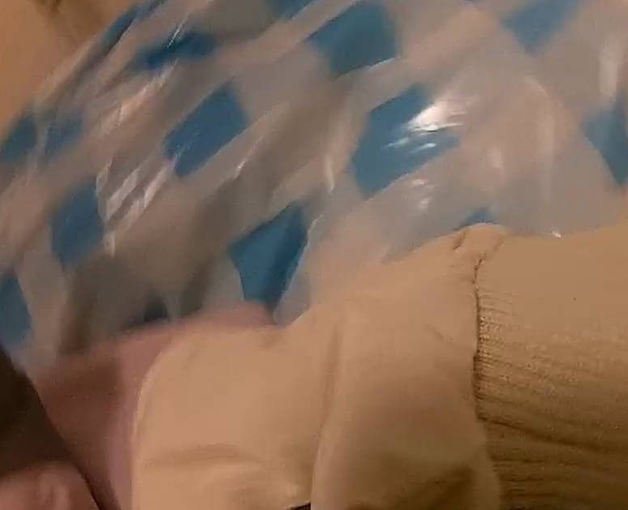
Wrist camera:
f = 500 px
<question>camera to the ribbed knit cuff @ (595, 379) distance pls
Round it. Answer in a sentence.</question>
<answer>Seen from the camera, the ribbed knit cuff @ (595, 379) lies at a depth of 7 cm.</answer>
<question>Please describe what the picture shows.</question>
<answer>The picture shows a close view of a beige fabric item with a ribbed knit section, resting in front of a shiny, translucent plastic sheet with a blue-and-white checked pattern.</answer>
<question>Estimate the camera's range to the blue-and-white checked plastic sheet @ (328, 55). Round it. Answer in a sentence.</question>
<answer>Seen from the camera, the blue-and-white checked plastic sheet @ (328, 55) lies at a depth of 29 cm.</answer>
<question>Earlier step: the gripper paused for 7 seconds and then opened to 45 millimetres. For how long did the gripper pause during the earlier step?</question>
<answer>The gripper paused for 7 seconds.</answer>
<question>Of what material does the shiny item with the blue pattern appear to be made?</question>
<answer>Thin, glossy plastic</answer>
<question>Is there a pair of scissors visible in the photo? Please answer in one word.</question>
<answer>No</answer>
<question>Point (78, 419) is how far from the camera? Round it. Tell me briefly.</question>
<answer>The z-distance from the camera to point (78, 419) is 20 cm.</answer>
